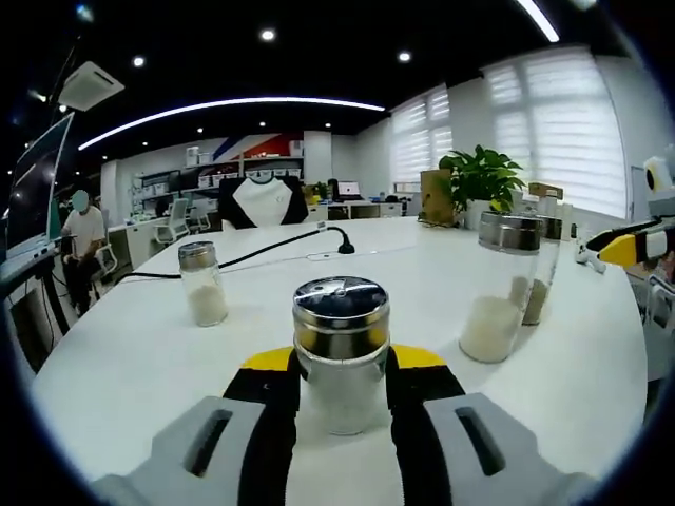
[request] Work out how far the spot at (x=308, y=149) is from the camera's viewpoint.
A) 15.7 ft
B) 10.5 ft
[reply] A
[request] At what distance from the camera does the spot at (x=218, y=236) appear?
A) 1.4 ft
B) 4.3 ft
C) 0.8 ft
D) 2.5 ft
[reply] D
[request] Is the spot at (x=485, y=94) further away from the camera than the spot at (x=470, y=218)?
A) No
B) Yes
[reply] B
[request] Tell me the distance from the viewpoint to the spot at (x=195, y=218).
A) 5.7 ft
B) 10.9 ft
[reply] B
